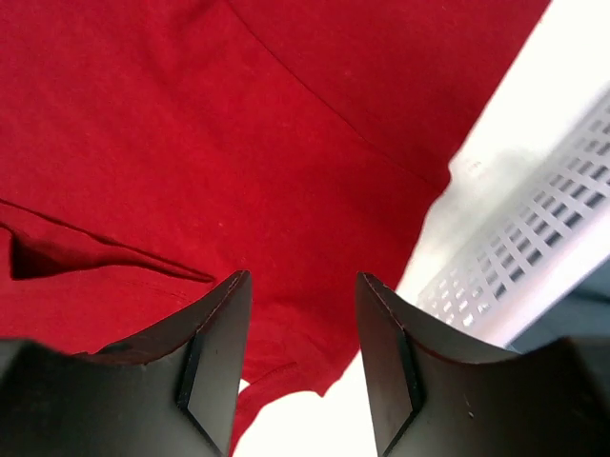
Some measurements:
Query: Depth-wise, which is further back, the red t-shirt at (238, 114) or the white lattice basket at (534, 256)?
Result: It's the red t-shirt.
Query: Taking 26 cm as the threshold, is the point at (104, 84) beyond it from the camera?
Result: Nope
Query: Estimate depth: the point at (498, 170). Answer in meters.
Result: That's 0.218 m.
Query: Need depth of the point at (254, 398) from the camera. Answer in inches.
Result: Roughly 11.8 in.
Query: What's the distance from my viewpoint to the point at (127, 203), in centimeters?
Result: 22.6 cm, roughly.
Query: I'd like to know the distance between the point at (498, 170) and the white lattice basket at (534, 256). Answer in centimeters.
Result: Around 8.2 cm.
